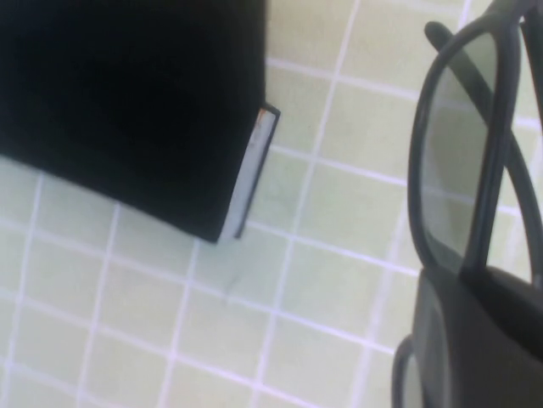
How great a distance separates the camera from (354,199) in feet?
0.826

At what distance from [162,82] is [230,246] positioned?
0.090 m

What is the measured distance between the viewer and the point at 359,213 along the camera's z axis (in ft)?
0.826

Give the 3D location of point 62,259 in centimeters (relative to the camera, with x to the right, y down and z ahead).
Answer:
(-11.5, 2.5, 28.7)

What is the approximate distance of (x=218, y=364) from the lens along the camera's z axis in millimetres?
275

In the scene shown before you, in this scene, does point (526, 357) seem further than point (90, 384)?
No

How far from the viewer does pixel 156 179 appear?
0.262 m

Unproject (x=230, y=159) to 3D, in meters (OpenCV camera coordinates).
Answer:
(-0.019, -0.027, 0.253)

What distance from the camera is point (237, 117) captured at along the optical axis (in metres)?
0.253

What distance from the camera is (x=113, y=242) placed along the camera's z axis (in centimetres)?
27.9

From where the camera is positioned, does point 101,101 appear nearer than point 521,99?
No

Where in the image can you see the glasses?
[462,152]

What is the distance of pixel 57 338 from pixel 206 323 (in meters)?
0.088

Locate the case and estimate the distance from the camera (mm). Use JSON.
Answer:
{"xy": [128, 94], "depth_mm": 263}

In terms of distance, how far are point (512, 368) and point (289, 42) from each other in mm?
211

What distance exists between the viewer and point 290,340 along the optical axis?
0.265 metres

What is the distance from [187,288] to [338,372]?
3.52 inches

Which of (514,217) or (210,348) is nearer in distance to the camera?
(514,217)

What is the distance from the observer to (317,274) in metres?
0.259
